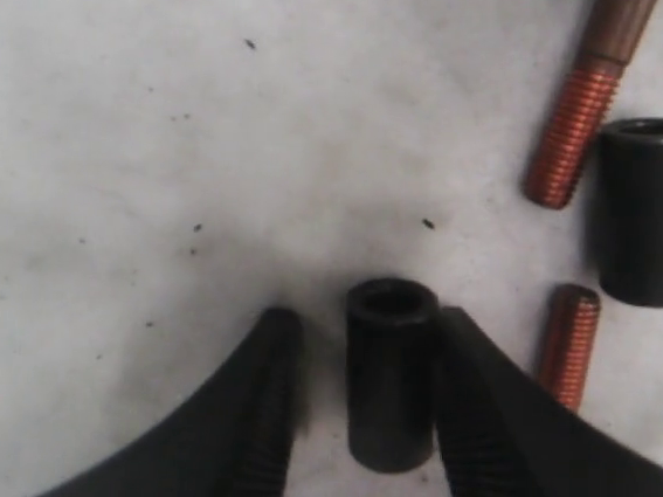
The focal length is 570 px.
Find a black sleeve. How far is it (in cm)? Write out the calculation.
Pixel: (389, 385)
Edges: (392, 277), (395, 472)
Size in pixels = sqrt((395 - 392)**2 + (472 - 277)**2) = 195 px
Physical size ~ 3.8 cm
Distance from the camera = focal length * physical size / size in pixels = 570 * 3.8 / 195 = 11.1 cm
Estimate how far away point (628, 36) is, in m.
0.100
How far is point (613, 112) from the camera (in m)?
0.111
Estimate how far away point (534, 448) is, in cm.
6.9
